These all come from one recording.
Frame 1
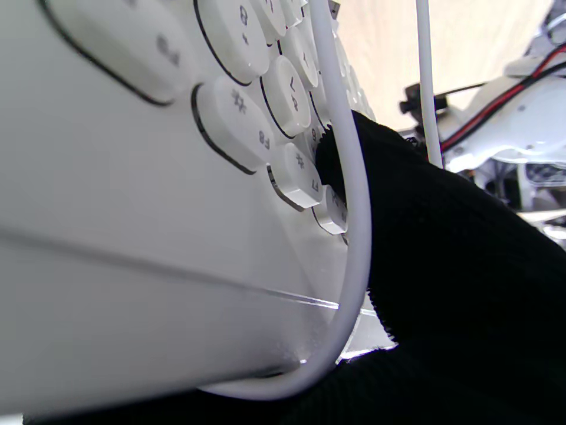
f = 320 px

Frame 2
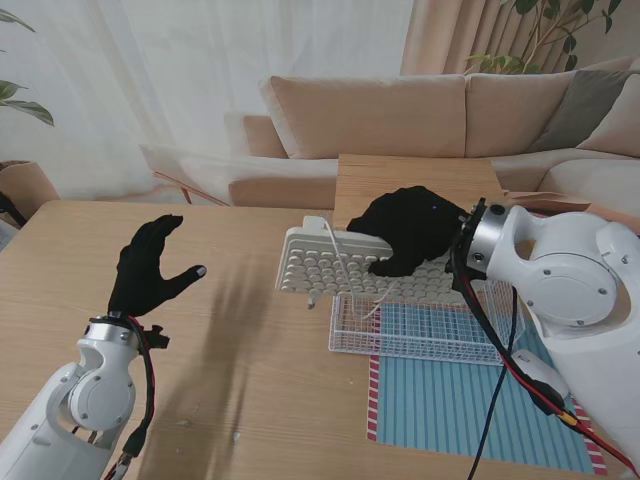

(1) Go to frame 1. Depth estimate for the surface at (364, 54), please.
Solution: approx. 57.1 cm
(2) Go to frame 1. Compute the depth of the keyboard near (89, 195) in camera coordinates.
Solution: approx. 4.5 cm
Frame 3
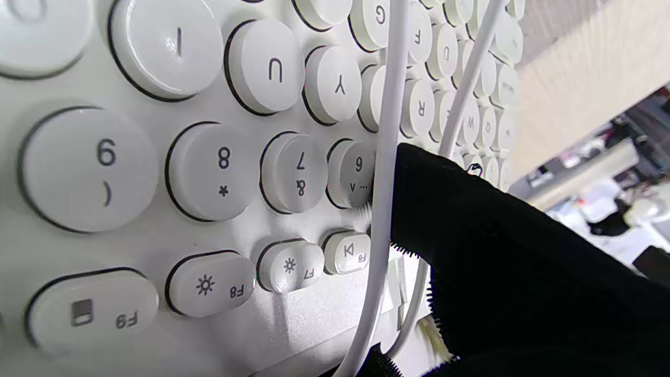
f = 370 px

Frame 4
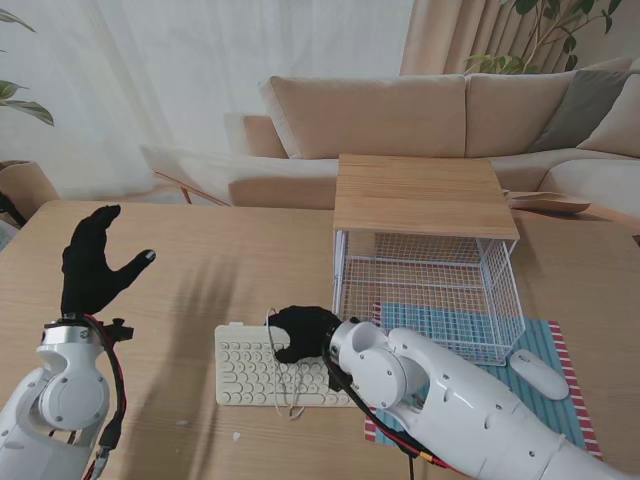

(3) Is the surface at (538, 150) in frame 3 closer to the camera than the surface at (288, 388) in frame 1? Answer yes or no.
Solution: no
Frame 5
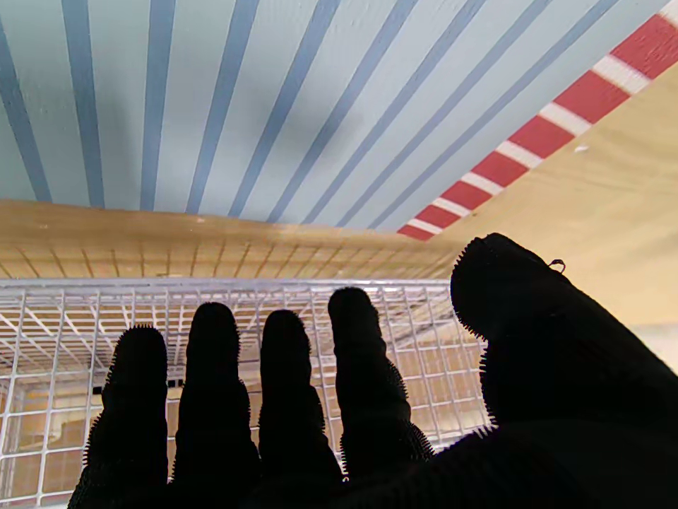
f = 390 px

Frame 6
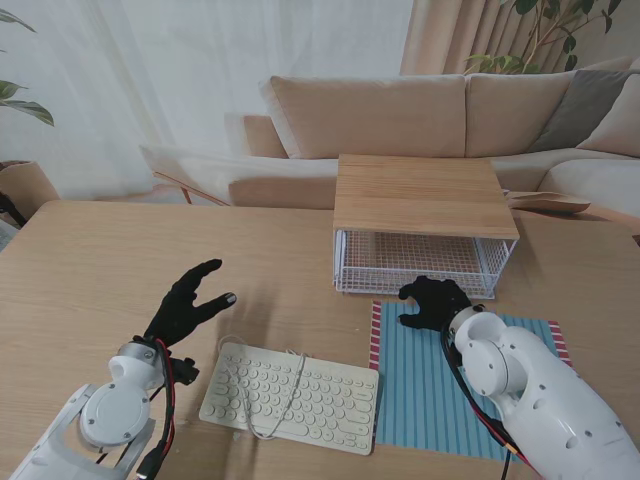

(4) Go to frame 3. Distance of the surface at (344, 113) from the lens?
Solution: approx. 9.2 cm
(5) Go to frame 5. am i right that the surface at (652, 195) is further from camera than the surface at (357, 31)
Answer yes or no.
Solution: yes
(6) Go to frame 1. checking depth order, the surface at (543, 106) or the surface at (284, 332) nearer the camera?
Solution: the surface at (284, 332)
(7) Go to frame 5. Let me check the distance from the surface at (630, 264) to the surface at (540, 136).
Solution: approx. 27.9 cm
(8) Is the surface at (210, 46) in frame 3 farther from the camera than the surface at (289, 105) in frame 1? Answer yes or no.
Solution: no
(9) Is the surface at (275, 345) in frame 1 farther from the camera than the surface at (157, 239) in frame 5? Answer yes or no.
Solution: no
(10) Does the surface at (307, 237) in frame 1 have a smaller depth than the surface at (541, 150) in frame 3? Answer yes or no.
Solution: yes
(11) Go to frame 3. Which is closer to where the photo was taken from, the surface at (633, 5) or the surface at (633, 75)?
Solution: the surface at (633, 5)
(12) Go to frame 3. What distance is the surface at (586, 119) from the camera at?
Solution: approx. 54.2 cm
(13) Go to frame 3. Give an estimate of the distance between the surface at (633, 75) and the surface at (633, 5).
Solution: approx. 20.6 cm
